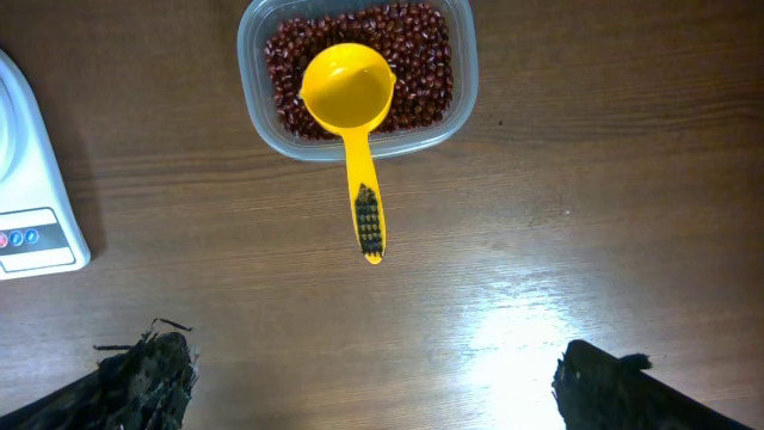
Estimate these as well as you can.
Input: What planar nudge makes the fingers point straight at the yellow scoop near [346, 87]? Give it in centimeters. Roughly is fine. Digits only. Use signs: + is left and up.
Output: [+2, +4]
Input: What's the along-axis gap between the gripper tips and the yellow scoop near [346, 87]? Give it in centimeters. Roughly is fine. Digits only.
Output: 22
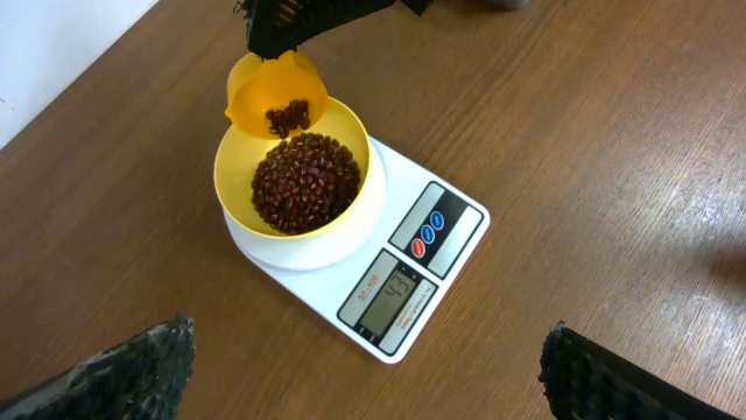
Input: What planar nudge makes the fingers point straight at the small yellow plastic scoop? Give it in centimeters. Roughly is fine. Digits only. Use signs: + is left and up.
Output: [+6, +3]
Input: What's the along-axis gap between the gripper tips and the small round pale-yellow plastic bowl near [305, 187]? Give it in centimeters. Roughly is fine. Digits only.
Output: 22
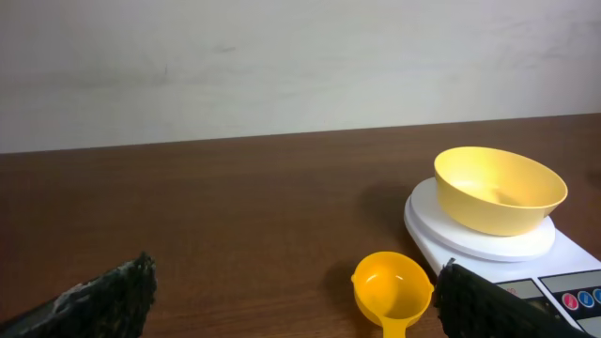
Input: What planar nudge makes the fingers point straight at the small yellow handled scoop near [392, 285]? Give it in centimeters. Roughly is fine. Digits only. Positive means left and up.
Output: [-8, -13]
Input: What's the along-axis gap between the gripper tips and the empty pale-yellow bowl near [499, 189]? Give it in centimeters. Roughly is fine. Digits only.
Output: 24
